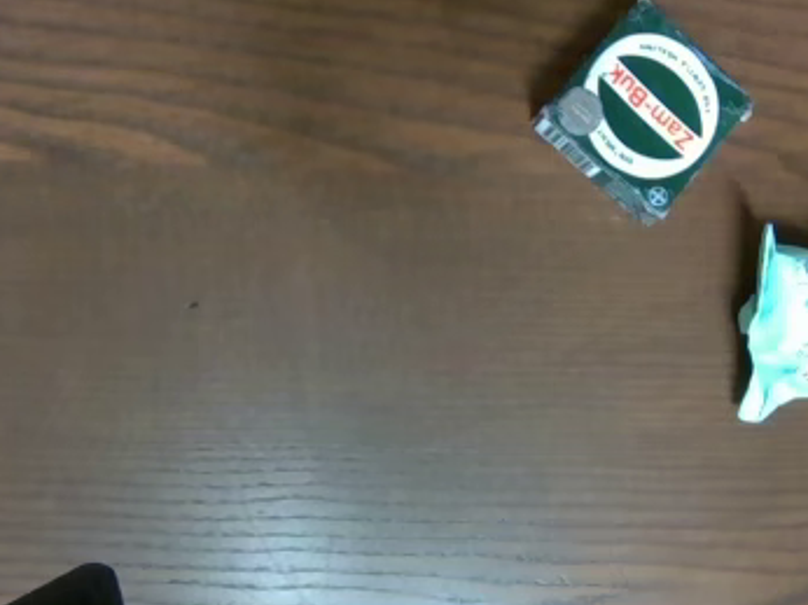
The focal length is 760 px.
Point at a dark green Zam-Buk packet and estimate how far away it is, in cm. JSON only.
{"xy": [648, 108], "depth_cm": 29.7}
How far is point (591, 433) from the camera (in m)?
0.326
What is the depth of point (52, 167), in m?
0.287
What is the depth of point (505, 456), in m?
0.321
